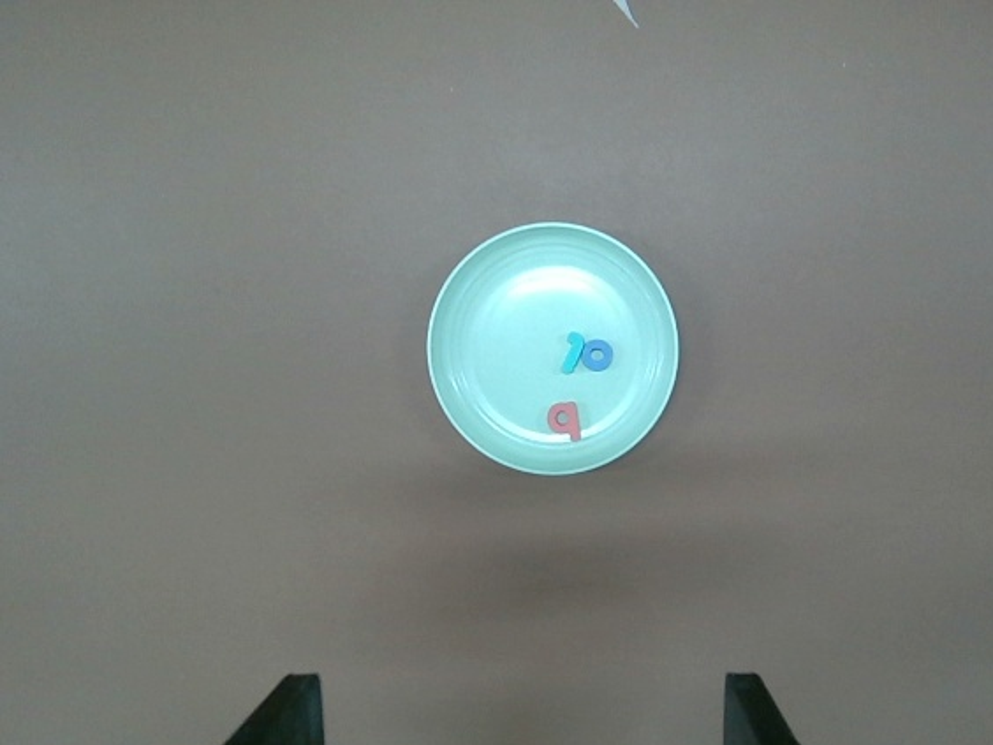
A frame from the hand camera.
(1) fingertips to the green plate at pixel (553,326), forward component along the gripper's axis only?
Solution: 0.399 m.
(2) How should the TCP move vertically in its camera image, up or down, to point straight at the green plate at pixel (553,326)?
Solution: Up.
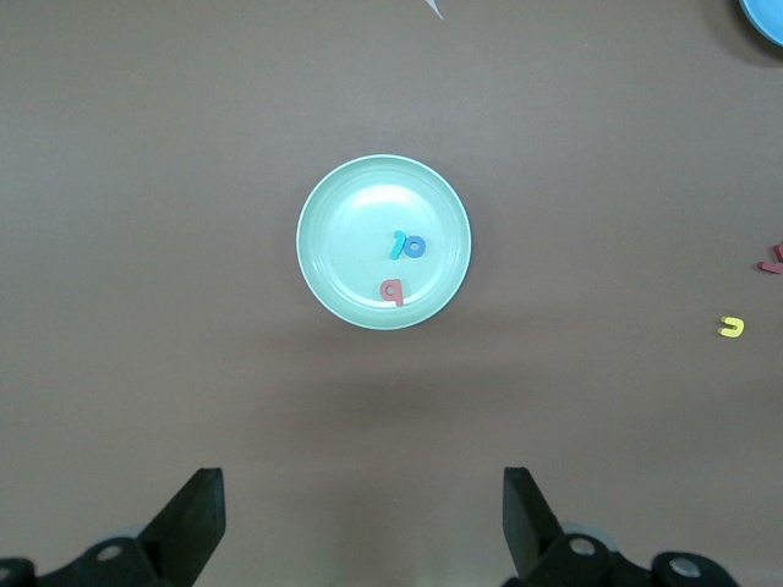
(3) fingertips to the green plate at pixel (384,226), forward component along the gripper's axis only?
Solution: 0.399 m.
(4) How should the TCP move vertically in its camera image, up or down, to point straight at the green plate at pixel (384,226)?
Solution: Up.
